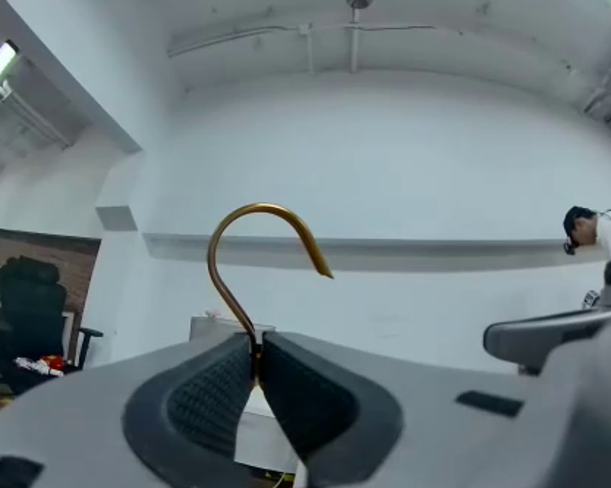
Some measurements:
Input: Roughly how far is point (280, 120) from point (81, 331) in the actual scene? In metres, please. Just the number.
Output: 2.11
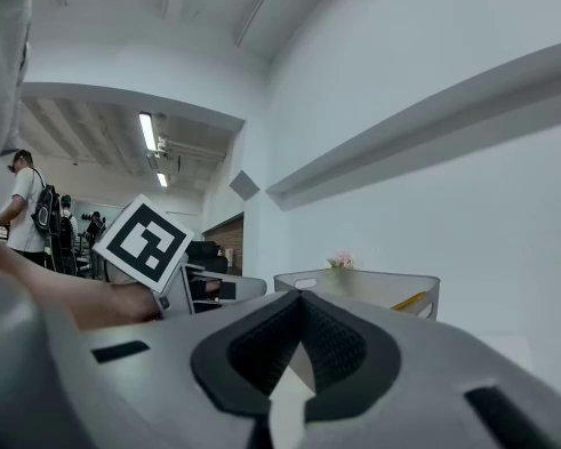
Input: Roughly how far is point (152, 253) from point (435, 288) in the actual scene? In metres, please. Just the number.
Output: 0.43
